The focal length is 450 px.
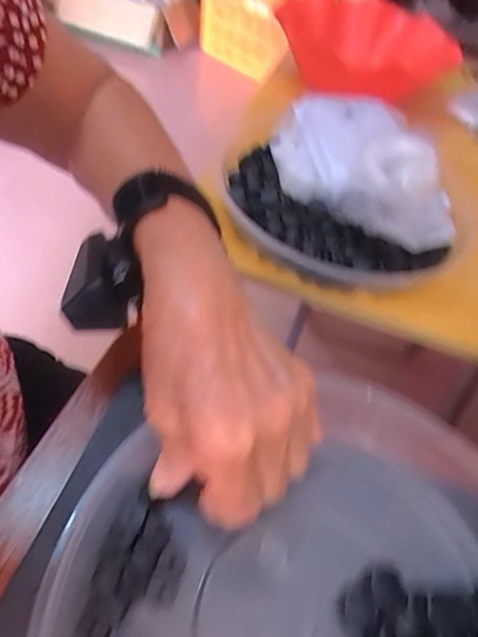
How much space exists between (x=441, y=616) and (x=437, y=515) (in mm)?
56

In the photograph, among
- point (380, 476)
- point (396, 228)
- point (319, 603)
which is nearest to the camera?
point (319, 603)

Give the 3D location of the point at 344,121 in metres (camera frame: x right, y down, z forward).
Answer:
(0.095, -0.177, 0.404)

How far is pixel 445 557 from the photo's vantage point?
0.240 m

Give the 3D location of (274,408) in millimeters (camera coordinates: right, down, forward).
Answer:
(14, 36, 182)

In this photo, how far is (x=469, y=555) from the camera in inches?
9.55

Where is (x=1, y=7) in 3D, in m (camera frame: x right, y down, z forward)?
(-0.118, -0.154, 0.222)

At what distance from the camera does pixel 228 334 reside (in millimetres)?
193

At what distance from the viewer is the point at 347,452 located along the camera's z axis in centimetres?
27.5

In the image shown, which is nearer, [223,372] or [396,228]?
[223,372]

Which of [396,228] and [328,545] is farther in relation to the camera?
[396,228]

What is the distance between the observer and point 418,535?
0.248m

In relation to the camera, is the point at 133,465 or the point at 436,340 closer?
the point at 133,465

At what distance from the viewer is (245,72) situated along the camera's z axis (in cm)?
162.0

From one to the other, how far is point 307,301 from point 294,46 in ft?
1.106

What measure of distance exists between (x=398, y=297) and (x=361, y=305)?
0.029 metres

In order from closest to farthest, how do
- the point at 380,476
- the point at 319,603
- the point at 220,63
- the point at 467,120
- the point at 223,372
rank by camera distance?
1. the point at 223,372
2. the point at 319,603
3. the point at 380,476
4. the point at 467,120
5. the point at 220,63

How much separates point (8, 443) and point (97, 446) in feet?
0.353

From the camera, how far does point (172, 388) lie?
18.7 centimetres

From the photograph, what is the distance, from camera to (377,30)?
0.610 metres

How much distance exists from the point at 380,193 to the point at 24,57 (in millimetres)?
248

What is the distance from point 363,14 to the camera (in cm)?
66.0
